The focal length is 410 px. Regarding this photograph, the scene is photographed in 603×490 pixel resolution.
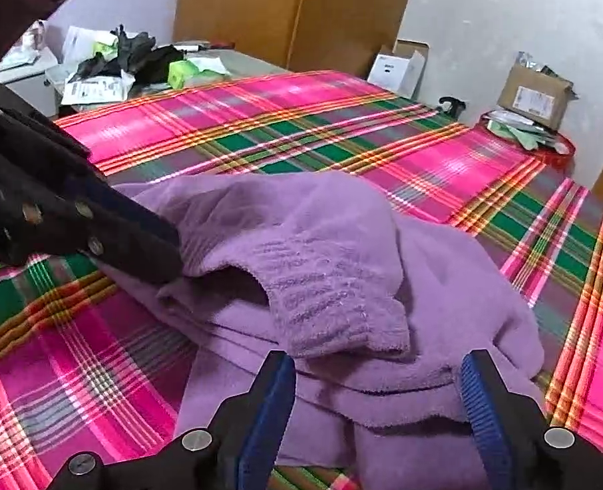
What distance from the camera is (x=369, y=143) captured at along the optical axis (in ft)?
1.581

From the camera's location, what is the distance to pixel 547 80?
1040 millimetres

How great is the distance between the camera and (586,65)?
3.276 feet

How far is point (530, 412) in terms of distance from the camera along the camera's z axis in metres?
0.077

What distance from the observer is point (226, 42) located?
139.4cm

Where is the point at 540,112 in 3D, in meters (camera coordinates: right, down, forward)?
(0.726, -0.424, 1.075)

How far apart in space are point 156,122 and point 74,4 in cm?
141.0

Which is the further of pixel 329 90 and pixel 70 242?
pixel 329 90

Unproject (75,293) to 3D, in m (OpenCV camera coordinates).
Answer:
(-0.152, 0.030, 0.242)

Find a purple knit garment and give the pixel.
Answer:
[359, 287]

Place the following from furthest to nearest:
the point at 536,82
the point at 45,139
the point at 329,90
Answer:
1. the point at 536,82
2. the point at 329,90
3. the point at 45,139

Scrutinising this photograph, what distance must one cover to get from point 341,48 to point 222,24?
468mm

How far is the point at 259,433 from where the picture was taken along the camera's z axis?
85mm

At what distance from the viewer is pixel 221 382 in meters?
0.192

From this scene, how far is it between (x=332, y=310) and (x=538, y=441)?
9.1 centimetres

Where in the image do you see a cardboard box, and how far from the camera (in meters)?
[534, 92], 1.070 meters

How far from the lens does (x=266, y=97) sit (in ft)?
1.852

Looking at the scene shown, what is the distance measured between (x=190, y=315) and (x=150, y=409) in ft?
0.181

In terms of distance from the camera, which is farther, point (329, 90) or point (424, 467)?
point (329, 90)
